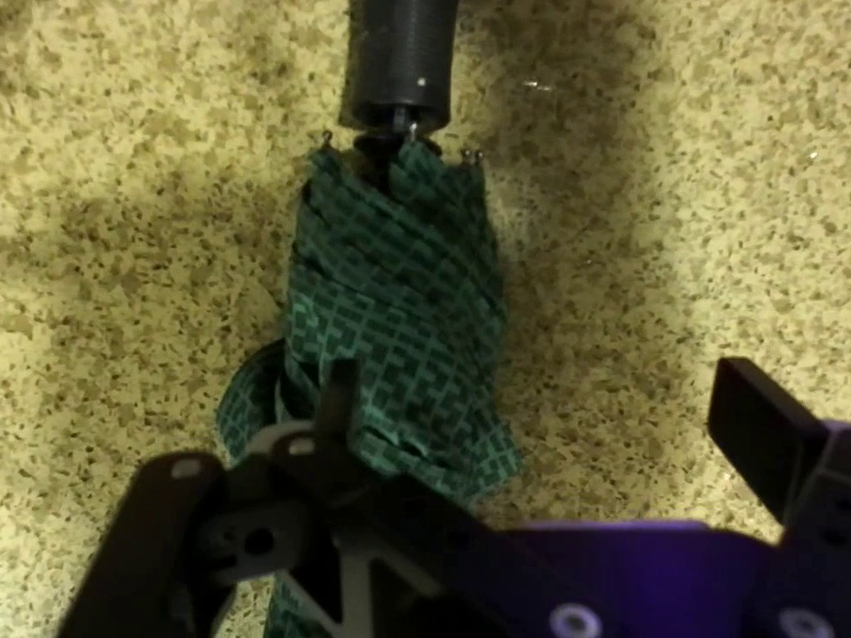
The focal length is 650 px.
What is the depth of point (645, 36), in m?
0.241
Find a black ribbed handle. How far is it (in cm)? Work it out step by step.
Pixel: (404, 38)
Edges: (357, 60), (450, 67)
Span in pixels = sqrt((450 - 357)^2 + (67 - 60)^2) = 93 px
Actual span ≈ 3.0 cm
Depth = focal length * actual span / span in pixels = 650 * 3.0 / 93 = 21.0 cm
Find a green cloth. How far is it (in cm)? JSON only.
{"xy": [397, 304], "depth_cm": 18.3}
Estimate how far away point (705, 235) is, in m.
0.245
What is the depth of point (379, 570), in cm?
9.4
